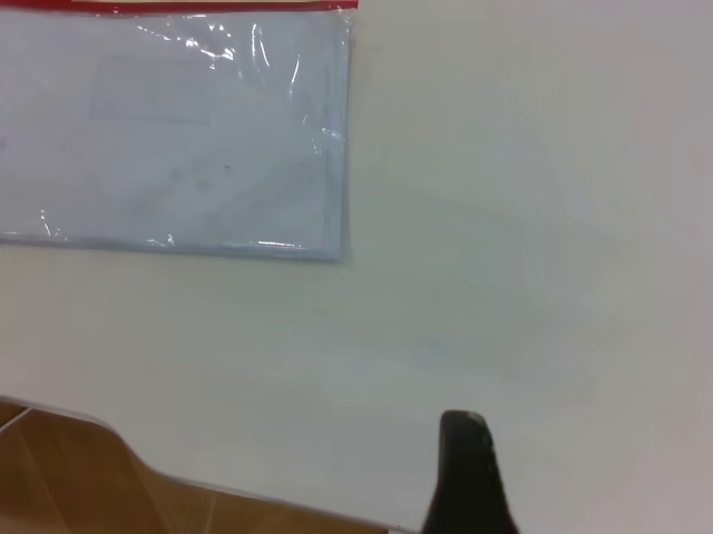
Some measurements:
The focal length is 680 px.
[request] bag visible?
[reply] yes
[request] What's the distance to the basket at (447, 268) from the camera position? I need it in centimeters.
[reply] I can't see the basket here.
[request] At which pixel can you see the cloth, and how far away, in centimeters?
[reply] The camera can't see the cloth from here.
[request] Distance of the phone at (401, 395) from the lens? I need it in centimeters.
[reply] I don't see any phone in this image.
